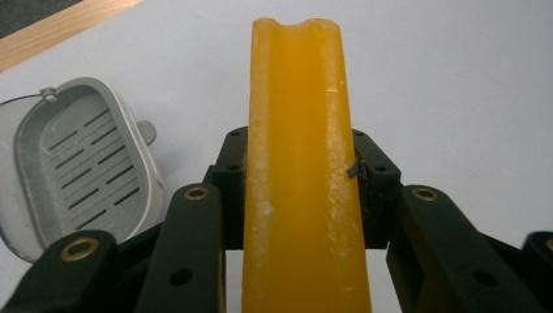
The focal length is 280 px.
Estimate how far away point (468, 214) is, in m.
0.232
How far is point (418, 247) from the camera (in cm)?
6.5
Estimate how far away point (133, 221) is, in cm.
17.4
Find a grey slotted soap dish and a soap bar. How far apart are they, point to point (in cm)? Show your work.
Grey slotted soap dish: at (86, 170), depth ~ 19.7 cm
Soap bar: at (304, 247), depth ~ 7.2 cm
Offset across the image ~ 14.1 cm
Depth offset = 19.7 - 7.2 = 12.5 cm
Distance = sqrt(offset across the image**2 + depth offset**2) = sqrt(14.1**2 + 12.5**2) = 18.8 cm
